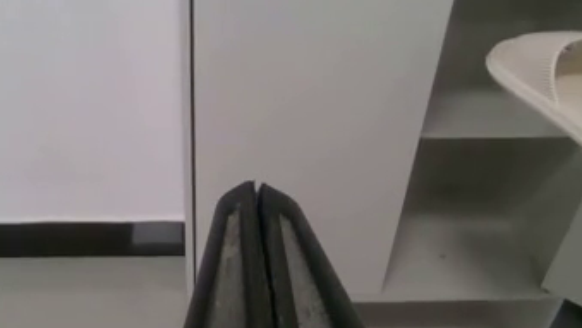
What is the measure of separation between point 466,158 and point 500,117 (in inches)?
8.82

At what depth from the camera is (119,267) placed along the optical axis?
2.525 ft

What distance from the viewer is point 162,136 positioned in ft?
2.395

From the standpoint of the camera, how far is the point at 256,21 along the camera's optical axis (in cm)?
44.7

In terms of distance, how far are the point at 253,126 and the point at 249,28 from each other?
0.084 m

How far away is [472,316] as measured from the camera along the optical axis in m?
0.751

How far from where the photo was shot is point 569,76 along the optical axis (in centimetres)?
41.3

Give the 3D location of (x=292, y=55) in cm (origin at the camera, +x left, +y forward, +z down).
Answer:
(0.0, 46.7, -8.6)

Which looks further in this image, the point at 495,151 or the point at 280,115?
the point at 495,151

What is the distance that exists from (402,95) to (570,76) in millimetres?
130

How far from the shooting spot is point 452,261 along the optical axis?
27.37 inches

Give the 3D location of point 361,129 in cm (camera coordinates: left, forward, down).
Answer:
(-6.0, 51.4, -2.9)

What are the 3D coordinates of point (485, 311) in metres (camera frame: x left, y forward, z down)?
(-0.251, 0.756, 0.194)

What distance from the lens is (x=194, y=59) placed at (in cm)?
45.0

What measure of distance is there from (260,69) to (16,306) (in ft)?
1.600

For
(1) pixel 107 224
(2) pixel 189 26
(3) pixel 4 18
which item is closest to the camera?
(2) pixel 189 26

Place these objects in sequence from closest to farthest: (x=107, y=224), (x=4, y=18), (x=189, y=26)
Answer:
1. (x=189, y=26)
2. (x=4, y=18)
3. (x=107, y=224)

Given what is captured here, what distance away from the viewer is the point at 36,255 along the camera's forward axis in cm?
77.2

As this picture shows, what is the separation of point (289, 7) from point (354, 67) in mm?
76

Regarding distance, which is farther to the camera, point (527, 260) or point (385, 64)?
point (527, 260)

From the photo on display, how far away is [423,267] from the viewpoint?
683 millimetres

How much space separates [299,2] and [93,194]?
1.462 ft

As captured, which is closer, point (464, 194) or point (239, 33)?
point (239, 33)
